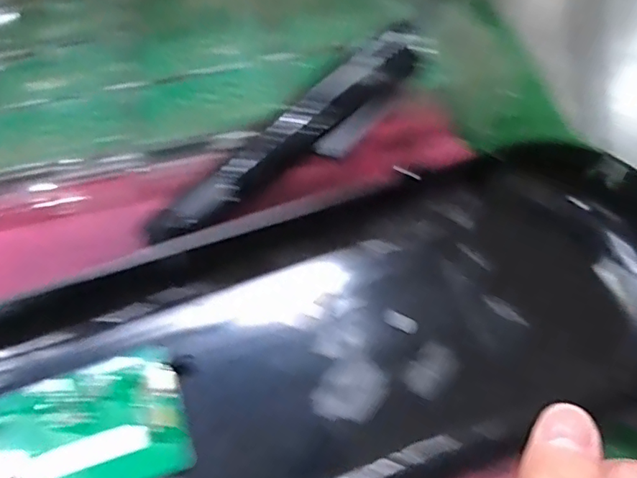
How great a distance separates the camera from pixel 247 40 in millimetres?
412

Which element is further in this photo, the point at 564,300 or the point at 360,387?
the point at 564,300

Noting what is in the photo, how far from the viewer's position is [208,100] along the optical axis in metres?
0.387

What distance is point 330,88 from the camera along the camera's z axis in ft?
0.992

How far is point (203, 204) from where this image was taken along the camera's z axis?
316mm

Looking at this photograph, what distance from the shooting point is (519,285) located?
0.421m

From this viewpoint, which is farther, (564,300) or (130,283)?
(564,300)

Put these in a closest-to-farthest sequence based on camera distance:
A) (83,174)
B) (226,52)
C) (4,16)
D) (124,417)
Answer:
(124,417)
(83,174)
(226,52)
(4,16)

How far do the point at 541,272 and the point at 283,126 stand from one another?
9.43 inches

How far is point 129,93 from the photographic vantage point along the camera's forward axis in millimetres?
388

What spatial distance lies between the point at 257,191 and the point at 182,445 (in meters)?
0.144

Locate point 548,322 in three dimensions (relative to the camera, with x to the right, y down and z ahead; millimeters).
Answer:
(177, 64, 410)

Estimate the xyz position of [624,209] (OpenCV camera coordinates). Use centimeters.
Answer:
(16.0, -1.5, 27.9)

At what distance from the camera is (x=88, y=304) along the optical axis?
0.261m

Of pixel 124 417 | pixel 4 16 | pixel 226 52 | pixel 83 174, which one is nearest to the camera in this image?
pixel 124 417

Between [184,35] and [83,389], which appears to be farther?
[184,35]

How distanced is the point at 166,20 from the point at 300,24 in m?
0.110

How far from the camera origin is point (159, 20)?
428mm

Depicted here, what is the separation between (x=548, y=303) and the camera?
0.410 meters

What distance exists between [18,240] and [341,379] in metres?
0.245

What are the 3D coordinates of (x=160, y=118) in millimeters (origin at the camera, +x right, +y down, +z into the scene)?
(-112, -85, 378)

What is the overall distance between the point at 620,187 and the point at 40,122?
0.379 metres

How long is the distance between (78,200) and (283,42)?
0.191 meters
